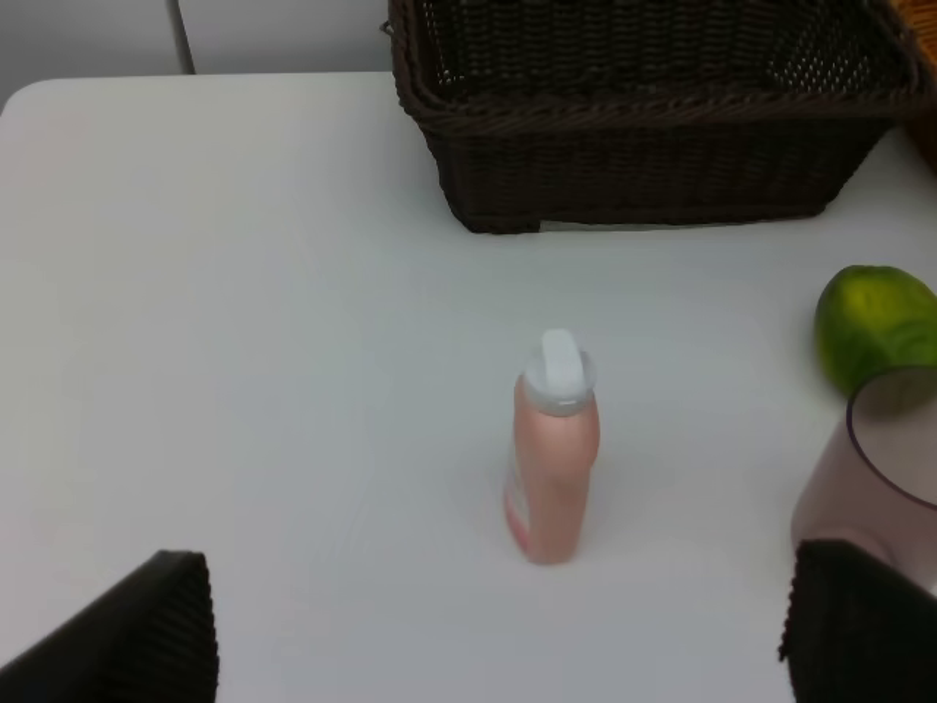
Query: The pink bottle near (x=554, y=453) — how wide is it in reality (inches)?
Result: 1.3 inches
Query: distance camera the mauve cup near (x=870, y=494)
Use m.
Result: 0.334 meters
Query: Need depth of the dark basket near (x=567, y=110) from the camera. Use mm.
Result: 450 millimeters
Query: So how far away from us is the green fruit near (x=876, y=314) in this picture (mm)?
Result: 436 millimeters
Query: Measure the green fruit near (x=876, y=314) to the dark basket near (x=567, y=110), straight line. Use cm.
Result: 18.2 centimeters
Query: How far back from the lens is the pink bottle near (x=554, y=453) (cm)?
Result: 34.1 centimeters
